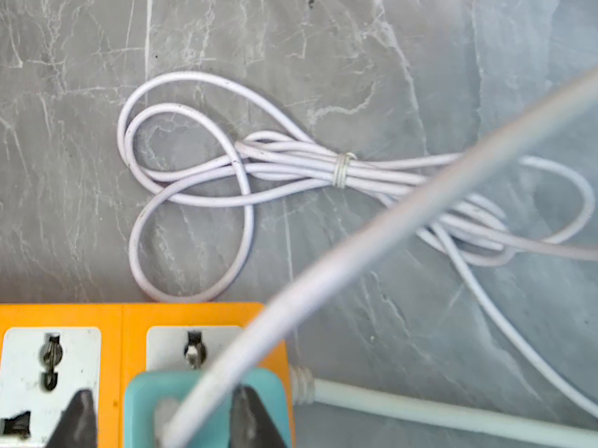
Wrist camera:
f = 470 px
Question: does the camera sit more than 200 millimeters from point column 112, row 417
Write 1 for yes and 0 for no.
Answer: 0

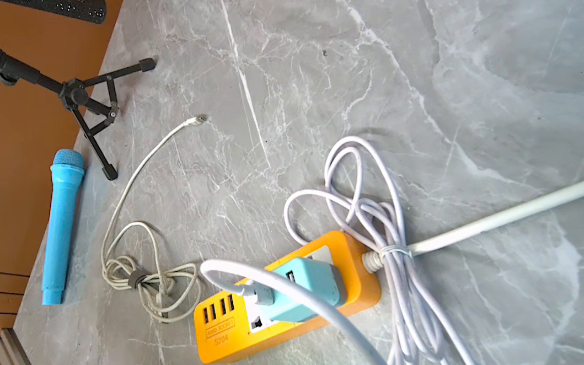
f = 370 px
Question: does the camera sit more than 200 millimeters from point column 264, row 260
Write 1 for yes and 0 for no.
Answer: 1

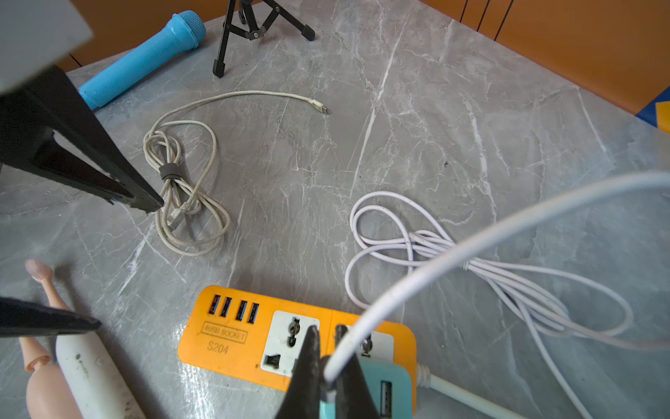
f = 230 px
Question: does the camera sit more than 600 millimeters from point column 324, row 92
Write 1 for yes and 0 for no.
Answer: 0

